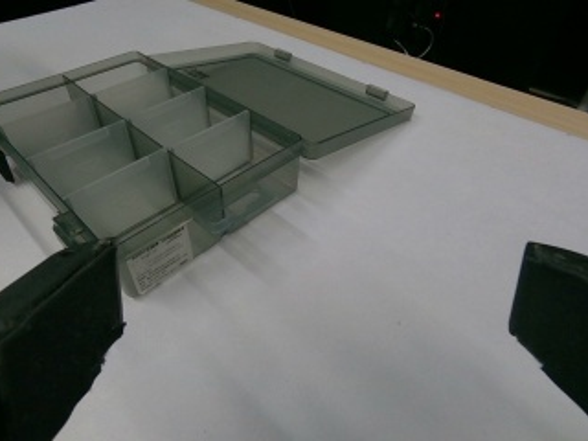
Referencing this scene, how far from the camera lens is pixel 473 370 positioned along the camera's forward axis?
0.185 m

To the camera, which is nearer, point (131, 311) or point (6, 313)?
point (6, 313)

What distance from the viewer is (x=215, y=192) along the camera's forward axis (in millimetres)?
202

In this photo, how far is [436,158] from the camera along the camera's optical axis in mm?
298

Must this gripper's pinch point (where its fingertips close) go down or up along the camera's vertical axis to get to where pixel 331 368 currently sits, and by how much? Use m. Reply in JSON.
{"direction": "down", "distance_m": 0.059}

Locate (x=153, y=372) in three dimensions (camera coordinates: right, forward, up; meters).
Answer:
(-0.064, 0.178, -0.069)

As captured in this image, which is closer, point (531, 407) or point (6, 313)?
point (6, 313)

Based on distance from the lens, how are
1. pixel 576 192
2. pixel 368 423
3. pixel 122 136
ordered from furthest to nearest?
pixel 576 192
pixel 122 136
pixel 368 423

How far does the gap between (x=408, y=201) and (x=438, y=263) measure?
52mm

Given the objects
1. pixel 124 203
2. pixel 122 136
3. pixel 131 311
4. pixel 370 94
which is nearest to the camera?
pixel 131 311

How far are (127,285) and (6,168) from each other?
0.469 ft

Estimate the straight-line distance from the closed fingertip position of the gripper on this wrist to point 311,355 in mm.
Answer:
92

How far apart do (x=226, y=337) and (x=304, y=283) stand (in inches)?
1.97

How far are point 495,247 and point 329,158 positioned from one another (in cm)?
12.3

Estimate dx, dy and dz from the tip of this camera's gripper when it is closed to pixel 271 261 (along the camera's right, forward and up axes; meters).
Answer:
(-0.016, 0.113, -0.015)

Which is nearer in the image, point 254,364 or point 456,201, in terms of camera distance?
point 254,364

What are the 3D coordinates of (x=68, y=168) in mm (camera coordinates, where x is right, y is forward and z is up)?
(-136, 233, 32)

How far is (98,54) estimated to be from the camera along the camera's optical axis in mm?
413

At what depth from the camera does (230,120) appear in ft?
0.818

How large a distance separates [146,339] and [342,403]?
0.316 ft

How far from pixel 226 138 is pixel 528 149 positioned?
0.227 metres

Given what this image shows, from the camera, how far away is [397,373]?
0.600ft

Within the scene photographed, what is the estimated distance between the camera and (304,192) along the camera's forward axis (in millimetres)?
268

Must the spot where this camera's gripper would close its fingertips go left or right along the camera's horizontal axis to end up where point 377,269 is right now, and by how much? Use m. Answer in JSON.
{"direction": "right", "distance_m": 0.043}

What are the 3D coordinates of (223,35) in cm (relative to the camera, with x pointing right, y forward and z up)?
(-8.2, 45.7, 21.4)

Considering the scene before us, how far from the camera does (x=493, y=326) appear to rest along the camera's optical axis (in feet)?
0.663

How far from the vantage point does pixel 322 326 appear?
0.650ft
